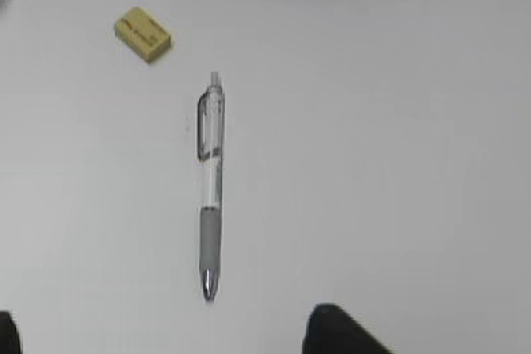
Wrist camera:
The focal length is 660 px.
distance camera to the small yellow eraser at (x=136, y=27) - 42.2 cm.
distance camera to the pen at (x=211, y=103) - 41.0 cm.
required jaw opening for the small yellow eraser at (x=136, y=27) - 2.3 cm.
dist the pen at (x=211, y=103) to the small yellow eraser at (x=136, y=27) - 7.0 cm.
